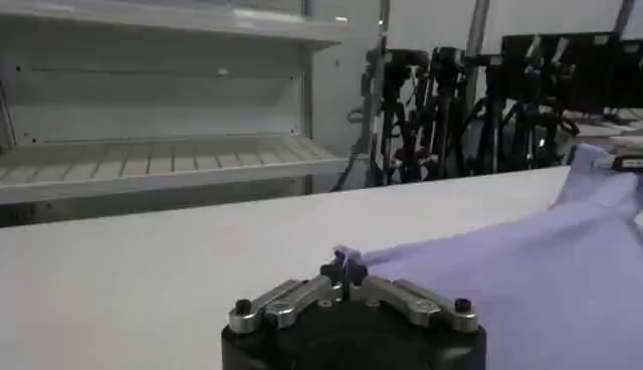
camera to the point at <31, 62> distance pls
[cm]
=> about 90.9 cm
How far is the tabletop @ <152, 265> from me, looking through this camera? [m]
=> about 0.349 m
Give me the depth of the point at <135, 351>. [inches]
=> about 9.7 in
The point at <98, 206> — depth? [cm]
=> about 104.7 cm
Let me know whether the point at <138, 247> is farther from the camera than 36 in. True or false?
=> false
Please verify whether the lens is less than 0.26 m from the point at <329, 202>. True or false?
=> false
